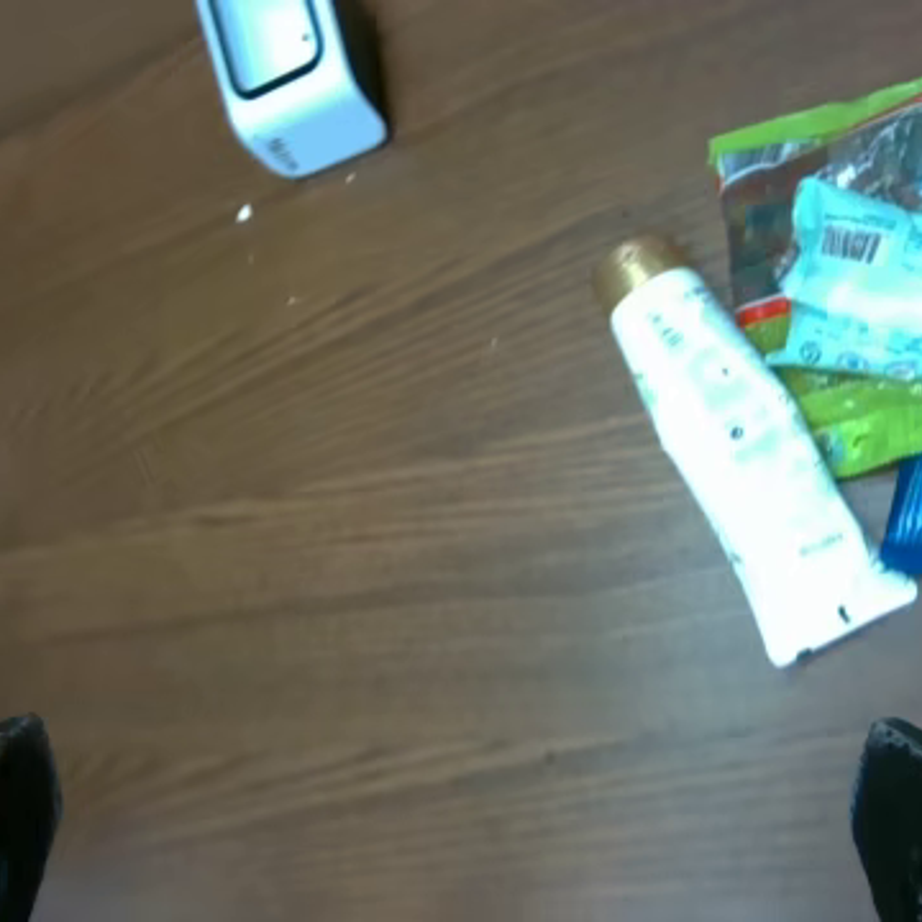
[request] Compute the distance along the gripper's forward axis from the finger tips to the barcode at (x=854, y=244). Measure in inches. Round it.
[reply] 11in ahead.
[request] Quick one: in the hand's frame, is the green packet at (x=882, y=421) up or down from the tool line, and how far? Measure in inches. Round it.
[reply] You'd move 3in down.
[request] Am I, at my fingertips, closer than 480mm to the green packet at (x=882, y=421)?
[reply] Yes.
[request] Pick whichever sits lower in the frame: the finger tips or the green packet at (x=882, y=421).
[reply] In the frame, the finger tips appear lower than the green packet at (x=882, y=421).
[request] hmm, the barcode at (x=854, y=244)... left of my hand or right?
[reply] Right, I think.
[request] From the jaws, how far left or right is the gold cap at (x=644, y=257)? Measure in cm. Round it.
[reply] My estimate is 9cm right.
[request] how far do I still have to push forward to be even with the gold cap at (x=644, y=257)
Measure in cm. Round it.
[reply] 34cm.
